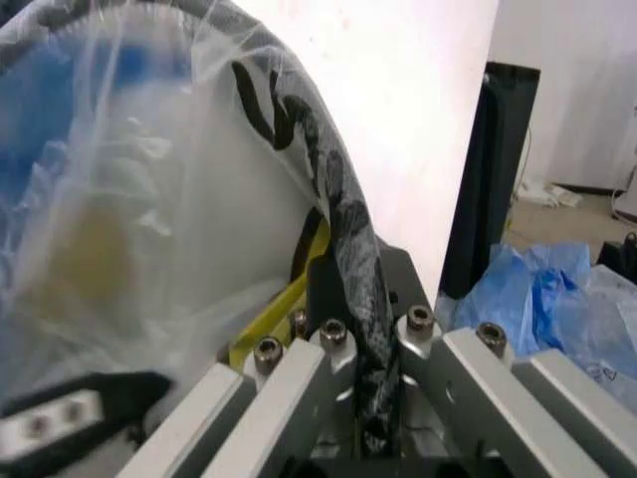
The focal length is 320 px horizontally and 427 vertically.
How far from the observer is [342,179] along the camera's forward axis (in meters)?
0.096

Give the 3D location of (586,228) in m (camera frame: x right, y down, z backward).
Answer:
(1.714, -0.064, -2.003)

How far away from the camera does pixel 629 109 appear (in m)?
2.310

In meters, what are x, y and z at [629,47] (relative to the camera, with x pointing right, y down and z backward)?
(2.150, -0.997, -2.179)

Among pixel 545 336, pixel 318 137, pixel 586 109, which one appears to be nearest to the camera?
pixel 318 137

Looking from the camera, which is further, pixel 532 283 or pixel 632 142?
pixel 632 142

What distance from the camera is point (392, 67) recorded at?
379 millimetres

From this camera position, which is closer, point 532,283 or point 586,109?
point 532,283

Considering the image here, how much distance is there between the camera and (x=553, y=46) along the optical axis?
2.166 m

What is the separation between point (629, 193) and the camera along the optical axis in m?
2.297

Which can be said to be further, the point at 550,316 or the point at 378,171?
the point at 550,316

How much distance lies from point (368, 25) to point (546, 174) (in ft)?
9.097

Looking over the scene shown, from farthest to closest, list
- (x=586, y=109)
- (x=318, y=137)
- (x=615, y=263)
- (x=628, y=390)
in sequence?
(x=586, y=109) > (x=615, y=263) > (x=628, y=390) > (x=318, y=137)

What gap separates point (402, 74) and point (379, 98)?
0.034 metres

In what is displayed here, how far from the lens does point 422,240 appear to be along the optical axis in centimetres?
45.6

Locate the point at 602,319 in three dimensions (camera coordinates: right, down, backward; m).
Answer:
(0.529, 0.106, -0.584)

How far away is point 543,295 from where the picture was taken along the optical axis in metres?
0.660

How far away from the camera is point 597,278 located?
66.5 cm

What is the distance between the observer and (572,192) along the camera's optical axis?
8.270ft

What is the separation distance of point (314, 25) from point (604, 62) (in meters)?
2.864

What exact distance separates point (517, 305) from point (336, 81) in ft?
1.753

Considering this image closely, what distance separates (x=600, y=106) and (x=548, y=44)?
0.585 metres

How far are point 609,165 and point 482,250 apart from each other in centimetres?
251.7
